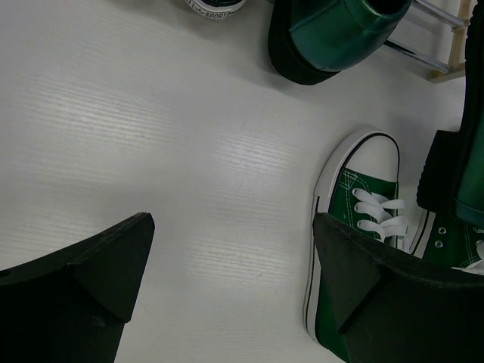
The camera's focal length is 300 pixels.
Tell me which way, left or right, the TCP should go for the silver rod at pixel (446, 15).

The silver rod at pixel (446, 15)? right.

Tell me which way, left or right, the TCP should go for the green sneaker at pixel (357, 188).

The green sneaker at pixel (357, 188)? right.

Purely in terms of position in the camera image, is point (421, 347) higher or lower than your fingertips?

Point (421, 347) is lower in the camera image.

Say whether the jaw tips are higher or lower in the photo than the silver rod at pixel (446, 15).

In the photo, the jaw tips appear lower than the silver rod at pixel (446, 15).

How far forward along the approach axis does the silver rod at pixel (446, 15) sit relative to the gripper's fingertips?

About 299 millimeters along the axis.

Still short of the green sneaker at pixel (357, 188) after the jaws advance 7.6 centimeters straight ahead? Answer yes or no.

Yes.

